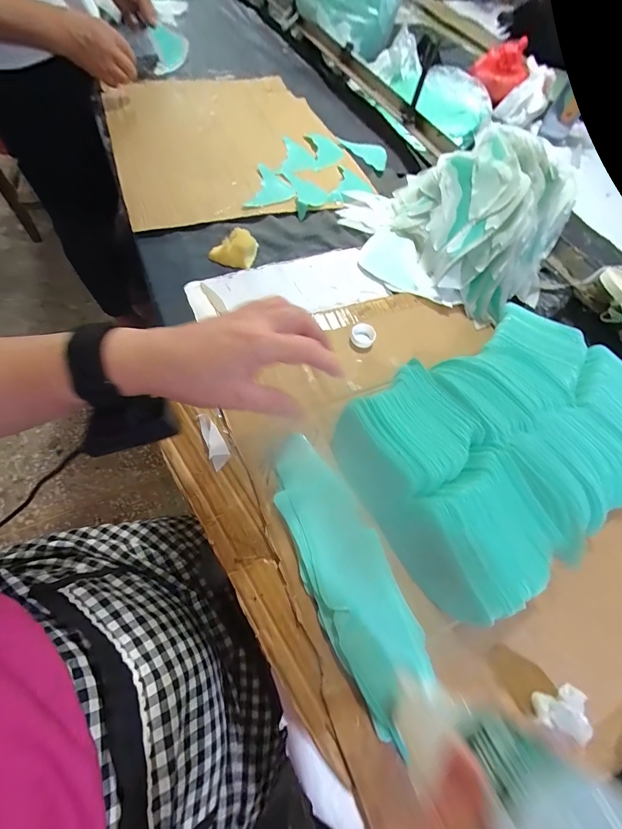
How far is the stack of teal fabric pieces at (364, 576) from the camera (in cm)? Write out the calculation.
Endpoints: (276, 488), (405, 754)
Real size ~ 28.3 cm
Size in the image = sqrt((405 - 276)**2 + (754 - 488)**2) = 296 px
Focal length ~ 340 px
Distance = focal length * real size / size in the image = 340 * 28.3 / 296 = 32.5 cm
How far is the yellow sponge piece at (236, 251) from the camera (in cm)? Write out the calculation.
Endpoints: (208, 252), (257, 252)
Real size ~ 7.8 cm
Size in the image = 257 - 208 = 49 px
Distance = focal length * real size / size in the image = 340 * 7.8 / 49 = 54.1 cm
